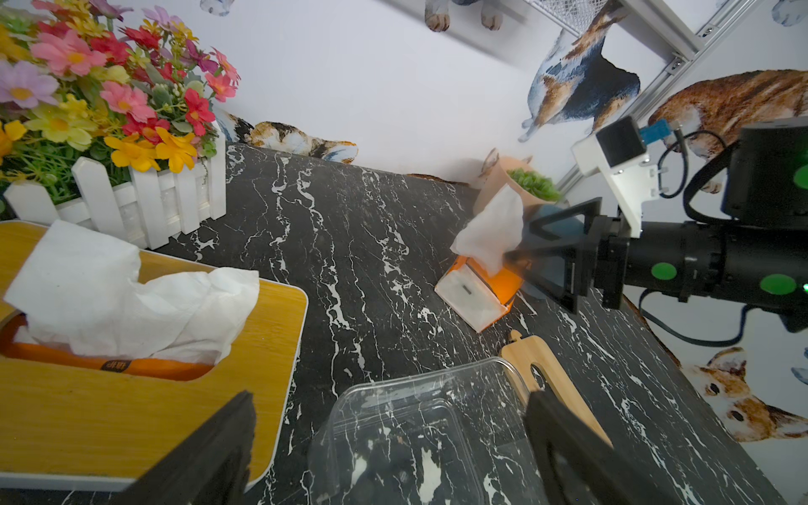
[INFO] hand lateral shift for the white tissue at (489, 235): 6 in right
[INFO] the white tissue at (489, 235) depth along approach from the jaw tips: 13 in
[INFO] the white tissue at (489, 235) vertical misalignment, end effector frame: 4 in down
